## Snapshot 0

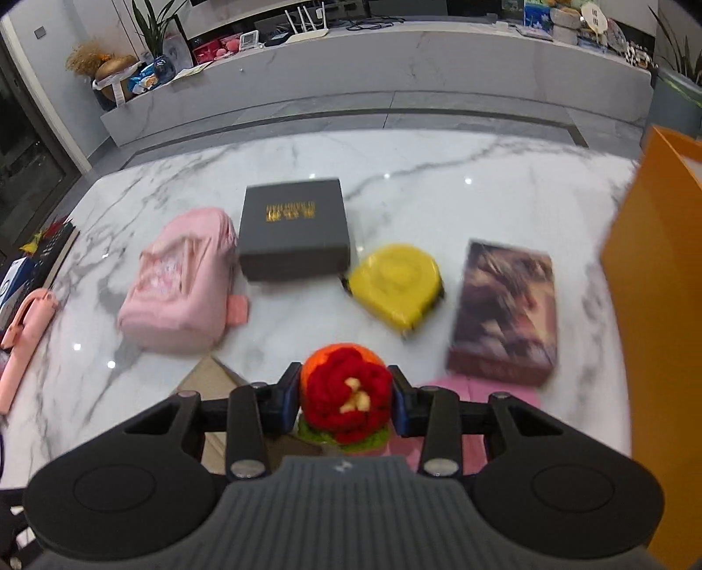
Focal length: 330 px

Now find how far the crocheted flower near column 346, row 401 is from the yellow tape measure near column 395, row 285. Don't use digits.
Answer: Ten centimetres
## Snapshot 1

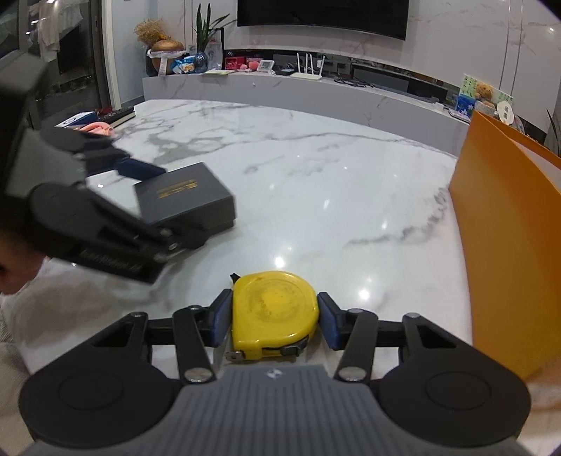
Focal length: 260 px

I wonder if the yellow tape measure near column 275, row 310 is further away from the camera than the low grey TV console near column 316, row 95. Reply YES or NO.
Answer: NO
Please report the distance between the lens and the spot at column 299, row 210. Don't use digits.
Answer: Twenty-four centimetres
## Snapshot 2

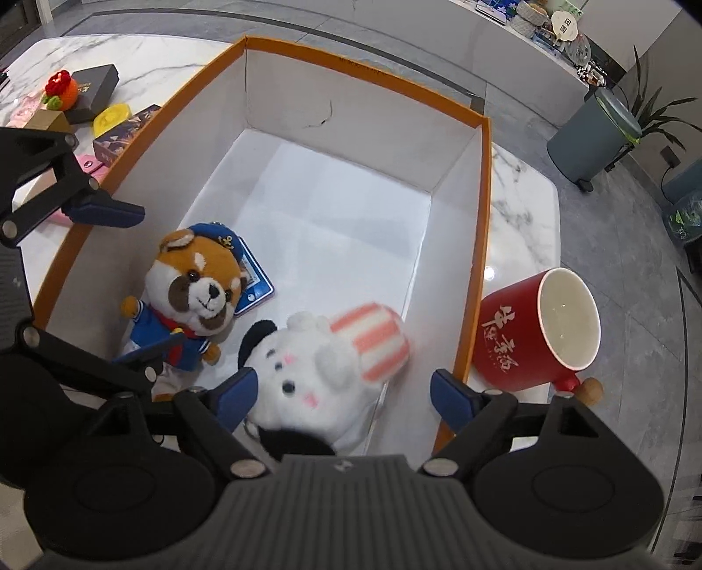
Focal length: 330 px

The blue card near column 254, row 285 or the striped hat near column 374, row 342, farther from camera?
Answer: The blue card
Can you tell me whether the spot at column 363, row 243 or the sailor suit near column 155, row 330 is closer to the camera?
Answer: The sailor suit near column 155, row 330
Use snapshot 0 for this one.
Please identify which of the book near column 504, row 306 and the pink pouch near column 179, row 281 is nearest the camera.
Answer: The book
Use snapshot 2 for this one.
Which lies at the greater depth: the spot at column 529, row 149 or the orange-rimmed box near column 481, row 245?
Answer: The spot at column 529, row 149
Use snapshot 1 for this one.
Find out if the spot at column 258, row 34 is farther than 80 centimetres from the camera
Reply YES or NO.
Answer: YES
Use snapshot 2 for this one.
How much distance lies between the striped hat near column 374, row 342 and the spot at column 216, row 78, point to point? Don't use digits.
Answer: Twenty-three centimetres
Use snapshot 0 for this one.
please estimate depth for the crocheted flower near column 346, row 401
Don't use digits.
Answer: Eleven centimetres
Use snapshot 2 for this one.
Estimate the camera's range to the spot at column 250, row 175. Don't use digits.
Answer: Twenty-eight centimetres
